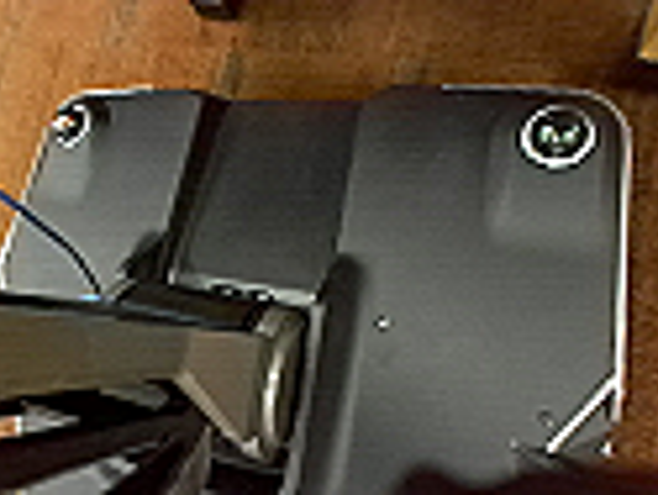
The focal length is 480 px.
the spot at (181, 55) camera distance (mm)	873
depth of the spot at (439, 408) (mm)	387
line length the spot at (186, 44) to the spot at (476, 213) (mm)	696
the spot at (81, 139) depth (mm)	556
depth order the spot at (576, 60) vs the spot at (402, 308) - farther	spot at (576, 60)
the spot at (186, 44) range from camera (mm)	874
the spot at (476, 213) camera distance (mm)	422
